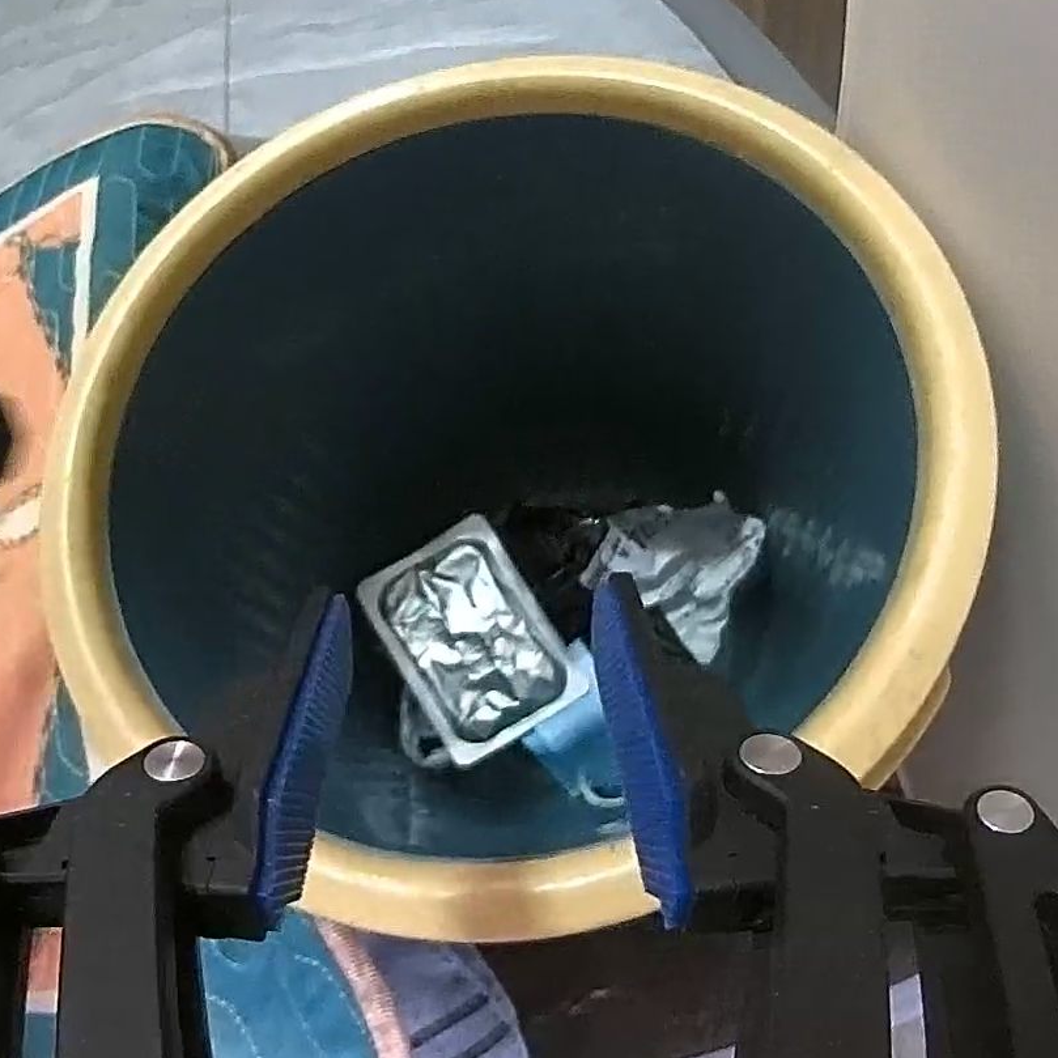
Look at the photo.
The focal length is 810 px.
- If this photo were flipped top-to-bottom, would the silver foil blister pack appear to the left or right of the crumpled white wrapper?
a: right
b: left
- b
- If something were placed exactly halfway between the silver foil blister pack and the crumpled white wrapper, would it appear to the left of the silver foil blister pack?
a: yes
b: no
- b
